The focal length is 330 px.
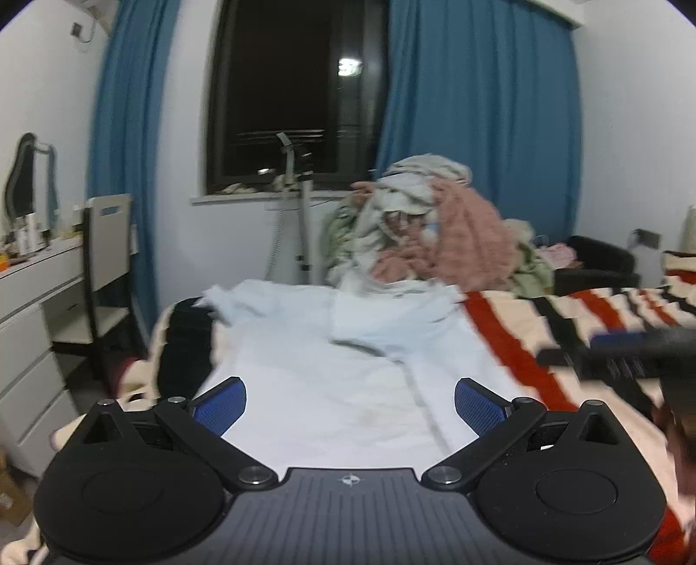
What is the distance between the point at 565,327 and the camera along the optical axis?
632mm

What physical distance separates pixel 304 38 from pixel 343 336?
191.7 cm

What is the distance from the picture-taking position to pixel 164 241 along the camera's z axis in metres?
1.676

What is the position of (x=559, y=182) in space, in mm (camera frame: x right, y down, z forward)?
(1402, -807, 1756)

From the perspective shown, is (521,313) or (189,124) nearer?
(521,313)

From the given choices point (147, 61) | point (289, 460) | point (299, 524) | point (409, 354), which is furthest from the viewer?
point (147, 61)

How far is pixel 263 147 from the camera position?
5.582 ft

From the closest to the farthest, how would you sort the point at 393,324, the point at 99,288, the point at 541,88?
the point at 393,324
the point at 99,288
the point at 541,88

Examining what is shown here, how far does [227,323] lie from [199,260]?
1.413m

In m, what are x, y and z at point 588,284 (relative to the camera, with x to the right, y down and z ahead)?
(1.074, -0.080, 1.185)

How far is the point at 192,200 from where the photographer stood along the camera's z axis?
163.2 cm

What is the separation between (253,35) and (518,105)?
169.3 centimetres

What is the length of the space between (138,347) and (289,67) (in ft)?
5.880

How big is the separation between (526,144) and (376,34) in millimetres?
1162

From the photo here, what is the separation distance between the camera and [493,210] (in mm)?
1336

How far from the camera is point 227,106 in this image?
1.559 metres

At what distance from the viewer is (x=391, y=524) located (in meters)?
0.047

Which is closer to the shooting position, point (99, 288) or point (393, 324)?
point (393, 324)

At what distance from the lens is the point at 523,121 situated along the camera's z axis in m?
1.592

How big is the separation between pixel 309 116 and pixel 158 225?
109.6 centimetres

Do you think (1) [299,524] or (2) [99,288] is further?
(2) [99,288]

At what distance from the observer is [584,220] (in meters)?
1.778

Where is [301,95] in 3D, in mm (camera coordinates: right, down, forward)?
(-295, -1214, 1619)
